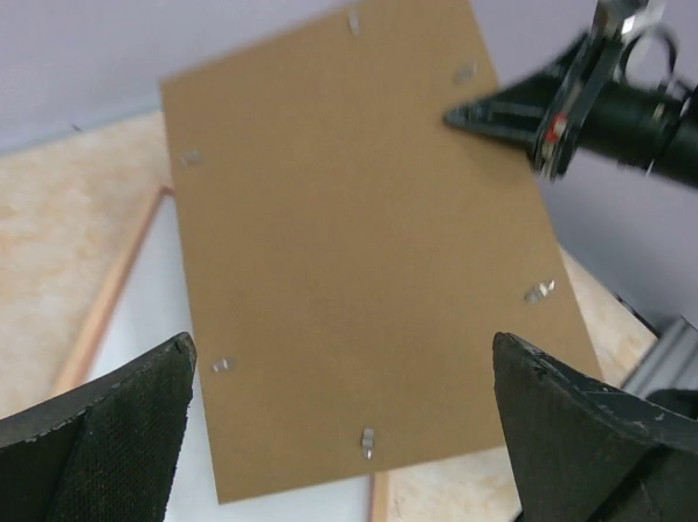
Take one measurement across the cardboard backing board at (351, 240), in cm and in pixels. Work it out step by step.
Actual span ≈ 30.1 cm
Edges: (186, 274), (542, 201)
Span in the image = sqrt((542 - 186)^2 + (274 - 201)^2) = 363 px
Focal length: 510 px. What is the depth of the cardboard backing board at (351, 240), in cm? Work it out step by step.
Distance from the camera = focal length * actual span / span in the image = 510 * 30.1 / 363 = 42.3 cm
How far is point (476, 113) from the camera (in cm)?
39.7
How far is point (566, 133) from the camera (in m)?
0.352
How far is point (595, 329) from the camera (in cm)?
71.6
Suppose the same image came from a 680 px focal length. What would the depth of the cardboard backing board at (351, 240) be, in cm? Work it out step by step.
Distance from the camera = focal length * actual span / span in the image = 680 * 30.1 / 363 = 56.4 cm
